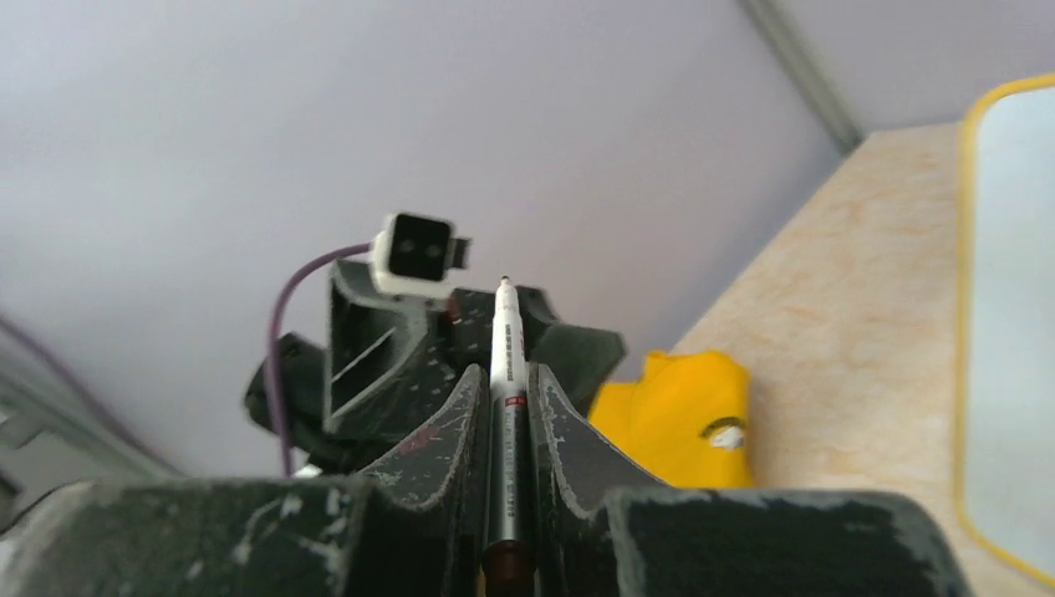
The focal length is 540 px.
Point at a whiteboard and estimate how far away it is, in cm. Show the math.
Location: (1005, 438)
Edges: (1005, 86), (1005, 560)
Apparent size = 560 − 86 = 474 px
Physical size ≈ 27.7 cm
Depth = focal length × physical size / apparent size = 540 × 27.7 / 474 = 31.6 cm
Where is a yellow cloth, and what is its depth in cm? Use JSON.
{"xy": [672, 417], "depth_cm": 58.4}
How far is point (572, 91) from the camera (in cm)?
73.0
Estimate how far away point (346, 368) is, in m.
0.259
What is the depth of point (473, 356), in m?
0.308
